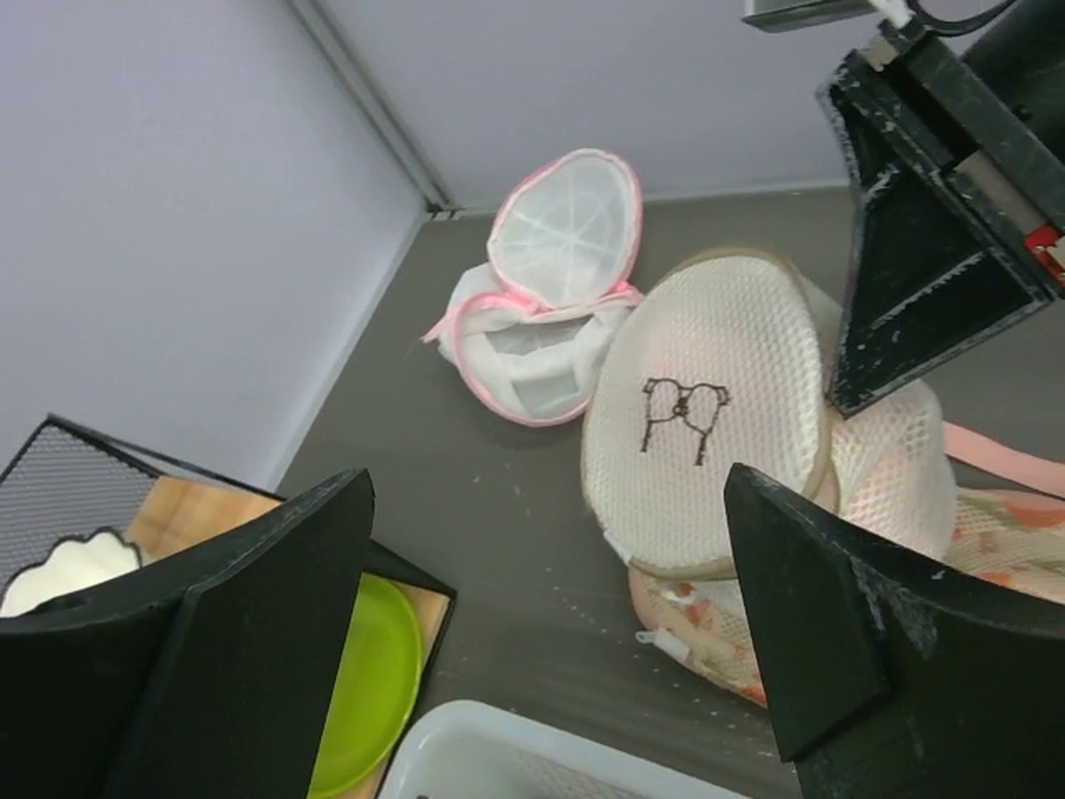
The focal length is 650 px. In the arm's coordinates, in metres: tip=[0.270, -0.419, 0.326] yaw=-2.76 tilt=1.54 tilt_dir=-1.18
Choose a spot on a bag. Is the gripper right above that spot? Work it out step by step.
Bag: at (733, 408)
Spot straight below the gripper: (770, 737)
Offset right in the picture ≈ 0.033 m (as if seen from straight overhead; perspective puts the point's pixel left of the landing spot)
Offset up in the picture ≈ 0.099 m
Picture right, in the arm's axes = (cos(yaw), sin(yaw)) = (cos(-2.76), sin(-2.76)) = (-0.928, -0.372)
Picture up, in the arm's axes = (-sin(yaw), cos(yaw)) = (0.372, -0.928)
Move = offset right * picture right + offset up * picture up = 0.033 * (-0.928, -0.372) + 0.099 * (0.372, -0.928) = (0.006, -0.104) m
New position = tip + move = (0.270, -0.419) + (0.006, -0.104) = (0.276, -0.523) m
Length of the move = sqrt(0.006^2 + (-0.104)^2) = 0.104 m
Lined up (within 0.02 m)? 0.104 >= 0.02, so no
